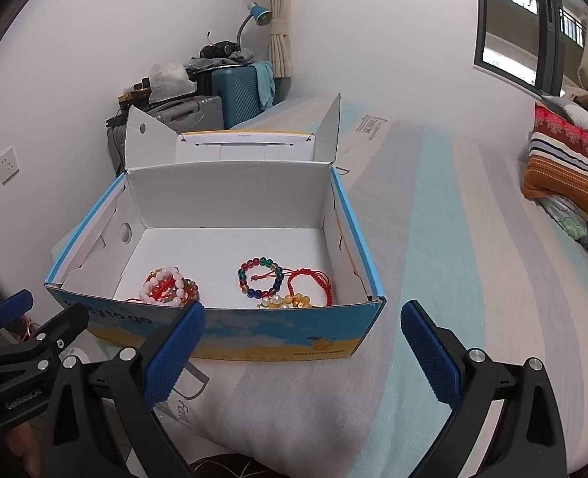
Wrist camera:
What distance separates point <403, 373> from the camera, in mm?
225 mm, roughly.
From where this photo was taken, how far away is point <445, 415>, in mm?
Its depth is about 178 mm.
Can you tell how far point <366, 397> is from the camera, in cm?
Estimated at 20.9 cm.
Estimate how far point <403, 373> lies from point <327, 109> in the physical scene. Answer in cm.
approx 109.3 cm
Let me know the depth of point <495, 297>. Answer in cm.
Somewhere near 29.0 cm.
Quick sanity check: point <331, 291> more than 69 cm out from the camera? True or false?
false
